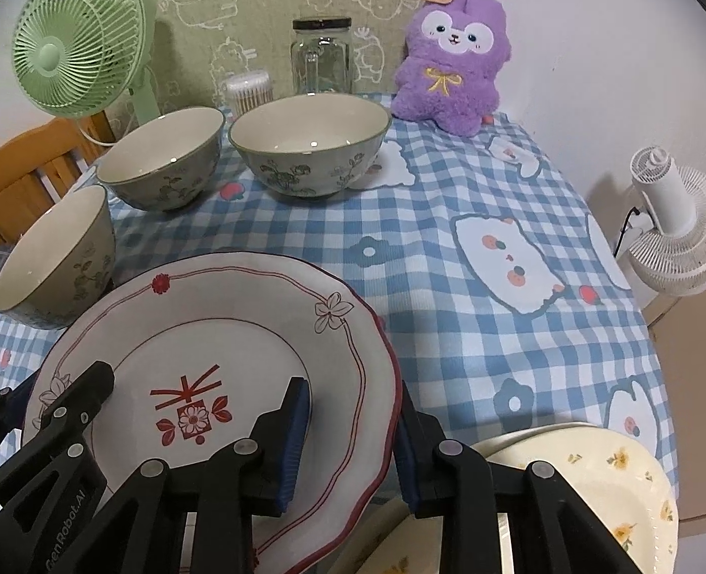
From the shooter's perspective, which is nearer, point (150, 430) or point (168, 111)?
point (150, 430)

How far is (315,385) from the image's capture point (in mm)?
126

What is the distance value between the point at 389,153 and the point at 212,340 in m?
0.258

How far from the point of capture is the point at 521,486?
2.37 inches

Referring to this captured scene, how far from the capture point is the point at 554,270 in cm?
21.8

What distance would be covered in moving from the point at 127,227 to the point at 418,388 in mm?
297

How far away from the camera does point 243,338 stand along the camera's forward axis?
15.0 centimetres

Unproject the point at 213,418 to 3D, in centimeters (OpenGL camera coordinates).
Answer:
(-6.2, -5.7, -11.8)

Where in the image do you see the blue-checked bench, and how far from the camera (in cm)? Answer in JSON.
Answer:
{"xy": [450, 276], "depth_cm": 20.7}

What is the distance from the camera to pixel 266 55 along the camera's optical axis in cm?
36.2

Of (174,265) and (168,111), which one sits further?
(168,111)

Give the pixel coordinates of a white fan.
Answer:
(677, 225)

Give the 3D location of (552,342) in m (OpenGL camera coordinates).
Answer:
(0.135, -0.035, -0.177)

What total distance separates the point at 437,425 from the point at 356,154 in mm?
173

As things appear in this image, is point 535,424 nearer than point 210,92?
Yes

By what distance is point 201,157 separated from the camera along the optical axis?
20.8 centimetres

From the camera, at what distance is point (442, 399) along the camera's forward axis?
0.156 metres

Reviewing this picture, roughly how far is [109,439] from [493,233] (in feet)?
0.967

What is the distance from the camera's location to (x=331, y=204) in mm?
255
